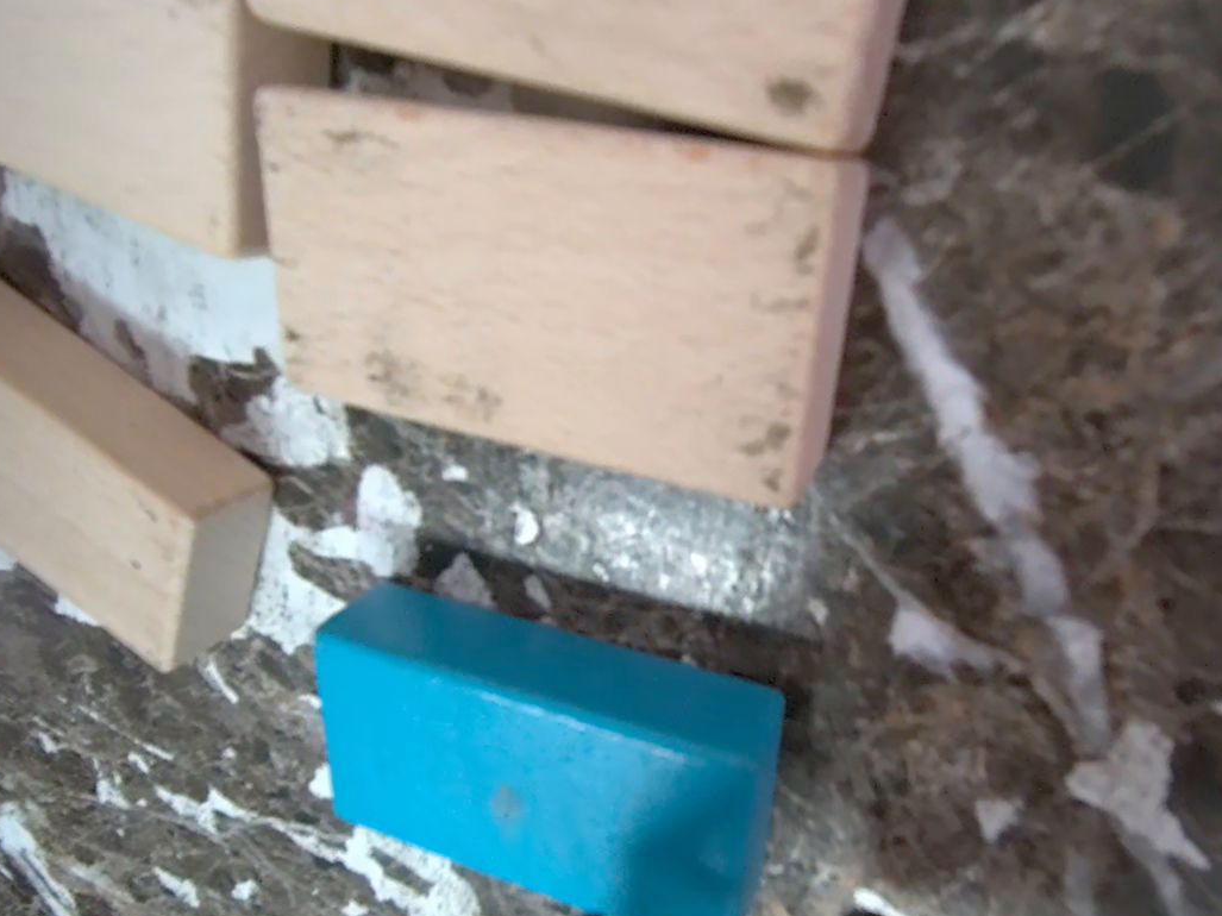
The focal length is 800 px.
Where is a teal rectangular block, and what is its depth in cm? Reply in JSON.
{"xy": [558, 759], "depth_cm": 9.7}
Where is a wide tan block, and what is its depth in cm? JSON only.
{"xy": [11, 422], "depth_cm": 11.0}
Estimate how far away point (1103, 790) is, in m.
0.092
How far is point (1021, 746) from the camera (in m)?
0.093
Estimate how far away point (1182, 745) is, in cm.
8.7
